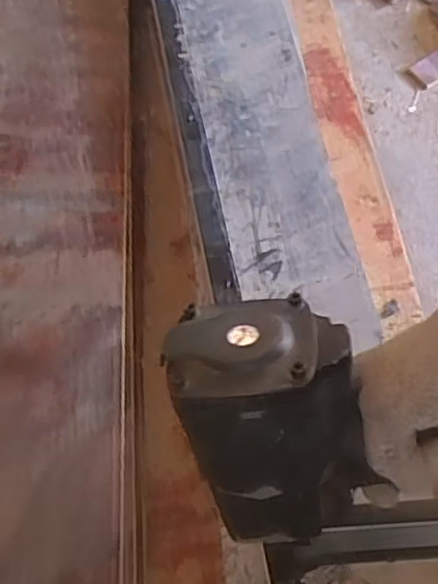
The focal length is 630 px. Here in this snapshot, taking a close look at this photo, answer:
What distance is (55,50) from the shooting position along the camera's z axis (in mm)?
785

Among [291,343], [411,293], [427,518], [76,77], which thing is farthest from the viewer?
[76,77]

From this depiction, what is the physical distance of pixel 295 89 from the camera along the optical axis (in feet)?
2.431

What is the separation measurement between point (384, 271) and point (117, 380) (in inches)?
12.65

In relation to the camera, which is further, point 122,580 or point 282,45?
point 282,45

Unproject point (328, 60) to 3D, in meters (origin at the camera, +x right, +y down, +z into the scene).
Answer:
(0.149, -0.300, 0.874)

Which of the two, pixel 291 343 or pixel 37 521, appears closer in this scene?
pixel 291 343

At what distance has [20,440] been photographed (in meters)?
0.533

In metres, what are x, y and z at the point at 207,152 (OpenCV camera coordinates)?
(-0.009, -0.140, 0.688)

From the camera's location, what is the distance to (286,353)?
311 mm

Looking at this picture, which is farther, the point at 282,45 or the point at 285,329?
the point at 282,45

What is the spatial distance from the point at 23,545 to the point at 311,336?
1.028 ft

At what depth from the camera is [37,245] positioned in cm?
64.0

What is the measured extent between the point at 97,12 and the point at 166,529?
23.64 inches

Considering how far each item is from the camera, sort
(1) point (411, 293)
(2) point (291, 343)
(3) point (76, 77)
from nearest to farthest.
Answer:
(2) point (291, 343) < (1) point (411, 293) < (3) point (76, 77)

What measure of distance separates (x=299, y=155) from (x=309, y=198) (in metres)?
0.051

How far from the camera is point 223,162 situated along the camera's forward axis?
683 mm

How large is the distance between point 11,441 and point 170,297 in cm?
19.9

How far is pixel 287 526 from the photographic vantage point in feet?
1.205

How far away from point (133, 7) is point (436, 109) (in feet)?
3.632

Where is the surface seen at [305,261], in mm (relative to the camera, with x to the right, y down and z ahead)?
(86, -28, 621)

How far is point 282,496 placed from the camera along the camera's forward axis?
344mm

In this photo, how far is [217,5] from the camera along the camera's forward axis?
0.802 metres
